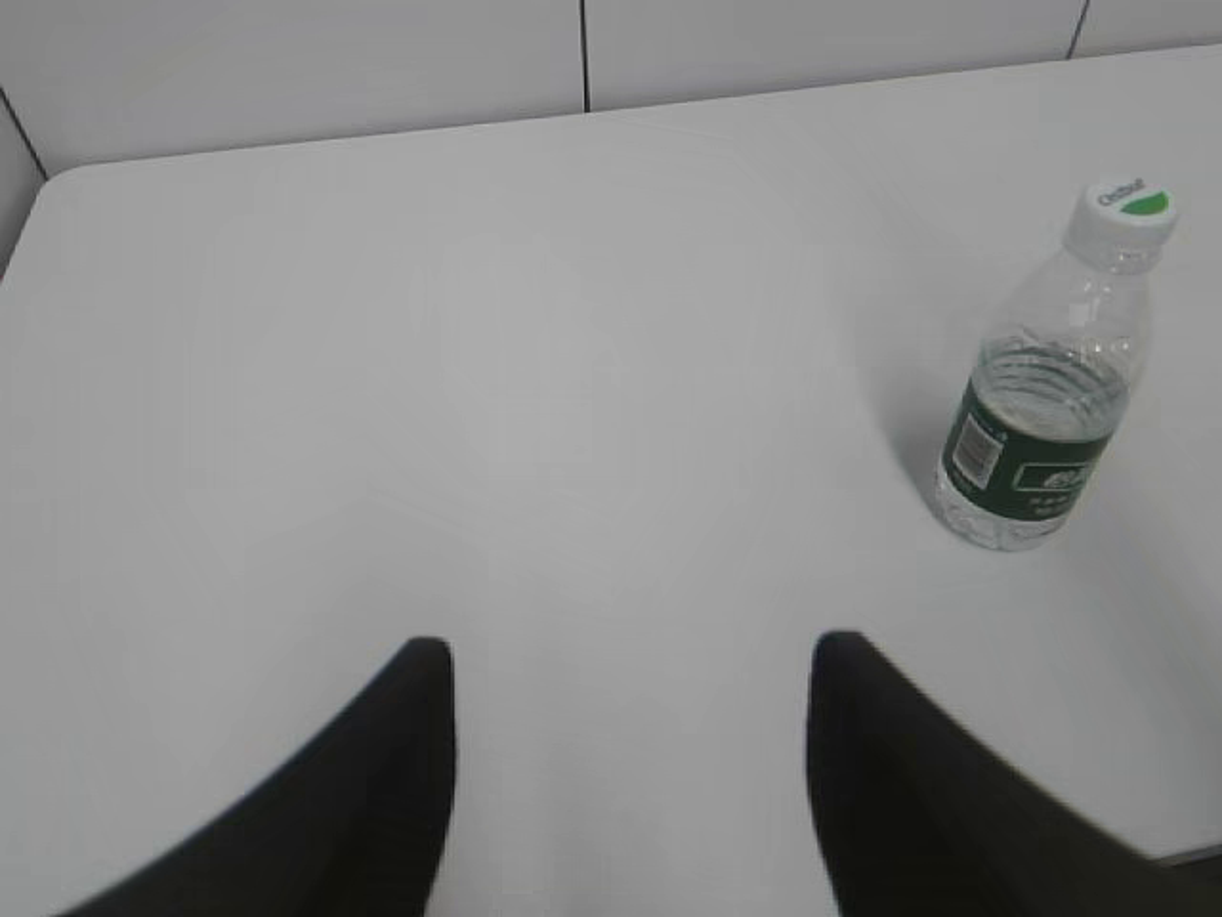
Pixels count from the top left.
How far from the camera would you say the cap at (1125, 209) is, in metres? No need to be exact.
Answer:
0.34 m
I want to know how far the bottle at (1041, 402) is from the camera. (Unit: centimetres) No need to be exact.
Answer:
37 cm
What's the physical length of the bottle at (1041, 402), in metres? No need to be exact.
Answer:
0.16 m
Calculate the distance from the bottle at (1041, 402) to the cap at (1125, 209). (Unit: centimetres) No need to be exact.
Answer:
8 cm
